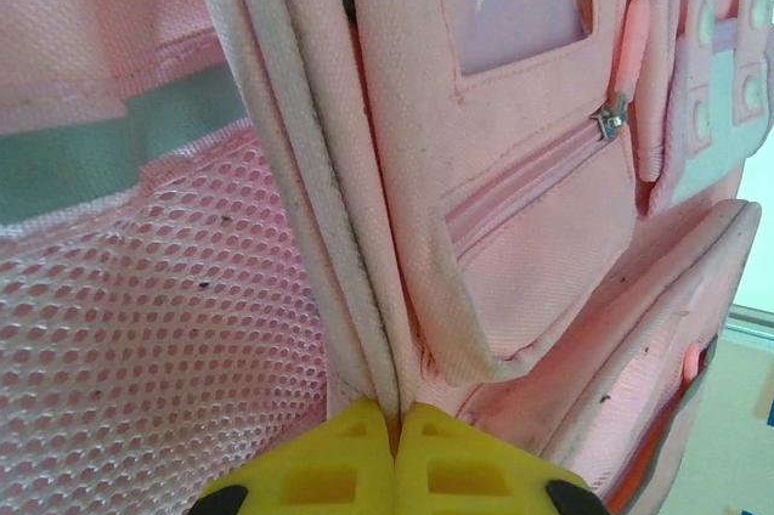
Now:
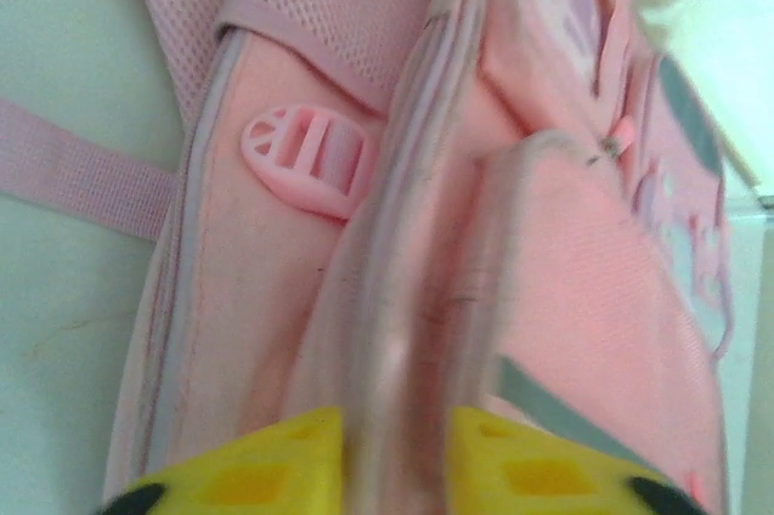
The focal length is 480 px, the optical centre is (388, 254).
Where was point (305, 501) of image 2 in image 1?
on the gripper
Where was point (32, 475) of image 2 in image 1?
out of view
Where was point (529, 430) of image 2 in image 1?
on the gripper
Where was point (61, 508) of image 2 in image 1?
out of view
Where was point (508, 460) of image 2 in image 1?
on the gripper
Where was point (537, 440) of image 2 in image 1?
on the gripper
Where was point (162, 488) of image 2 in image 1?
on the gripper
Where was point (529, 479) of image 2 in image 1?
on the gripper
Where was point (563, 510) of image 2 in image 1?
on the gripper
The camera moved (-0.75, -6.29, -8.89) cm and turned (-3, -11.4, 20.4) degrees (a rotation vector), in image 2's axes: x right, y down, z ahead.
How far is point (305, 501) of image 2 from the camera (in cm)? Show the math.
Same point in image 1: it moves with the camera, so can't triangulate
Depth ≈ 6.1 cm
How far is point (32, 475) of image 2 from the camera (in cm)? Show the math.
Same point in image 1: out of view, so can't triangulate
Depth ≈ 14.6 cm
